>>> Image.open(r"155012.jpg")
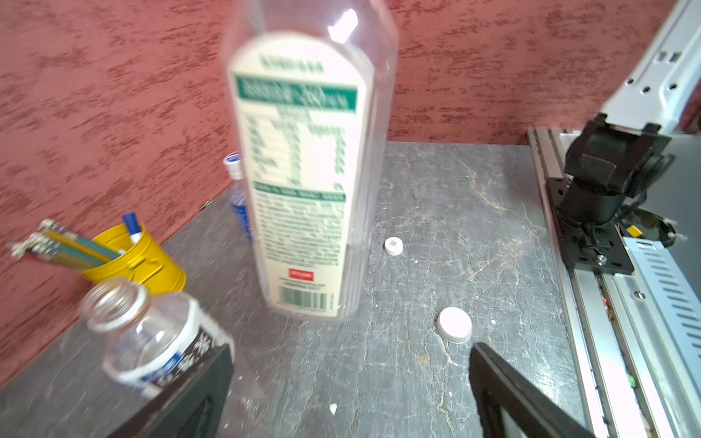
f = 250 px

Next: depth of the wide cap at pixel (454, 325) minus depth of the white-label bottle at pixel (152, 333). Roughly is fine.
14 centimetres
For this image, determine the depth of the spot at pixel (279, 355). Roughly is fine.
32 centimetres
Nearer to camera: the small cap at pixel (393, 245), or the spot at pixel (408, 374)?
the spot at pixel (408, 374)
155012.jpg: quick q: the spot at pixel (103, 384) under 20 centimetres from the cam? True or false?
false
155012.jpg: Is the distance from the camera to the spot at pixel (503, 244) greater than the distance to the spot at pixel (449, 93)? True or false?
false
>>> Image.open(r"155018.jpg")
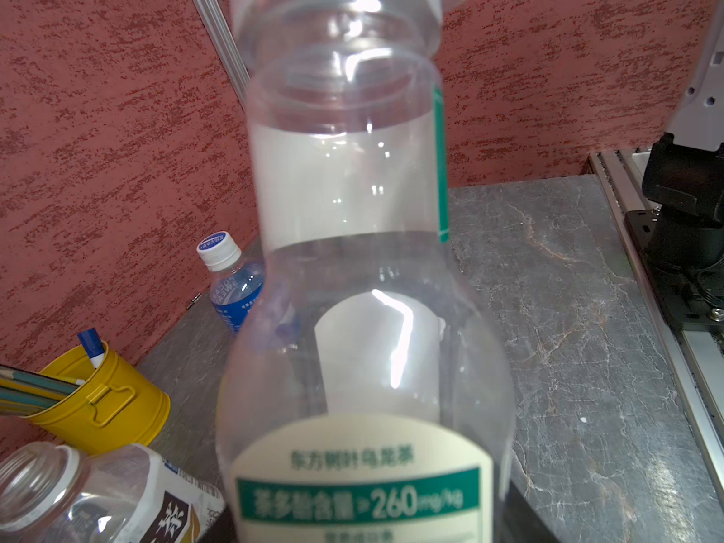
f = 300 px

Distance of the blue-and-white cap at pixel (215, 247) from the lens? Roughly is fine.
27 centimetres
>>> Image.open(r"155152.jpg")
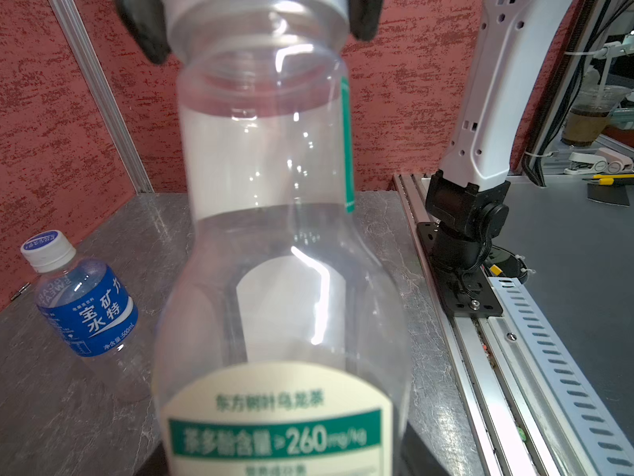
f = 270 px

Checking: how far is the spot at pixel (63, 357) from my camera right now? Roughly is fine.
35 centimetres
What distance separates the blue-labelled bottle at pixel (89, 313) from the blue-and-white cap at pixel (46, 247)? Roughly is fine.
7 centimetres
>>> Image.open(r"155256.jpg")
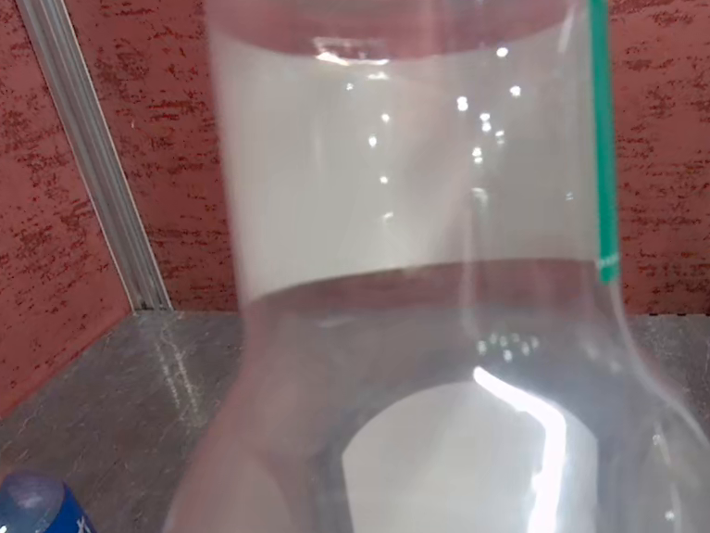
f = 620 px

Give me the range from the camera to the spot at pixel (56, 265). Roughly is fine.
79 centimetres
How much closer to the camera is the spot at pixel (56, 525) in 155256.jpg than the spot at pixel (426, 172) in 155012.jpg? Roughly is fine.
30 centimetres
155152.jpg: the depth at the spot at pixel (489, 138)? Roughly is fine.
30 centimetres
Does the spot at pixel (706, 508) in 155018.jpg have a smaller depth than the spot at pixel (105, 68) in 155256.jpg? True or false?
true
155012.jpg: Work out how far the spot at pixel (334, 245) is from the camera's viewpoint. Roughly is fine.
12 centimetres
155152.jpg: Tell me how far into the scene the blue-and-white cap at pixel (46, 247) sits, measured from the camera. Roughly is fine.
20 centimetres
